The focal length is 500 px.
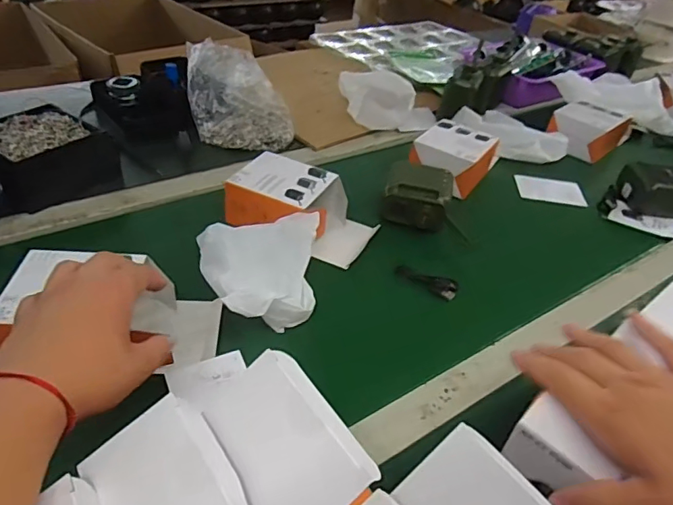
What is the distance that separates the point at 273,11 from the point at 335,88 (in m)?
1.766

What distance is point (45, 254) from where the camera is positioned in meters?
0.478

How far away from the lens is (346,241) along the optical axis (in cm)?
63.7

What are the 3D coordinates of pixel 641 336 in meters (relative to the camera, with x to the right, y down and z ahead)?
(0.208, 0.057, 0.353)

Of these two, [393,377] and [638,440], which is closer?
[638,440]

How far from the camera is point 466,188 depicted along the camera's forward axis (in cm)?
76.1

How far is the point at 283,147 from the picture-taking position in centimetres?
81.4

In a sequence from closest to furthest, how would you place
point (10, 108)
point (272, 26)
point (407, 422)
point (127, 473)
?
point (127, 473) → point (407, 422) → point (10, 108) → point (272, 26)

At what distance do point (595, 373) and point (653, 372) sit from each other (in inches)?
1.23

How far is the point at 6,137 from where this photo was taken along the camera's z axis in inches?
24.12

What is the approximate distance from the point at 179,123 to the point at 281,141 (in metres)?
0.165

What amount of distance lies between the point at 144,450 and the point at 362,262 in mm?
389

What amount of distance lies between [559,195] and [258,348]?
1.815ft

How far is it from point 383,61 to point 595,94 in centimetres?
43.9

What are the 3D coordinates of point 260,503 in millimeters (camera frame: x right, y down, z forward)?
(-39, 128, 255)

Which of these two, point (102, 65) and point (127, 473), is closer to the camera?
point (127, 473)

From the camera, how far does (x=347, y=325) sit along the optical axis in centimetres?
59.6

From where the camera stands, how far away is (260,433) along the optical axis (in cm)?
27.3

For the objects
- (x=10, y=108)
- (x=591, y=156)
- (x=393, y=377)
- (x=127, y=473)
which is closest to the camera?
(x=127, y=473)

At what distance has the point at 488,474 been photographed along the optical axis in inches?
10.24

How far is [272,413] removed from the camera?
277 mm

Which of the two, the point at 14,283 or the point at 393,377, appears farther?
the point at 393,377

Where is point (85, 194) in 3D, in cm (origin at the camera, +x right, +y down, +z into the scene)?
(-34.4, -7.9, 67.7)
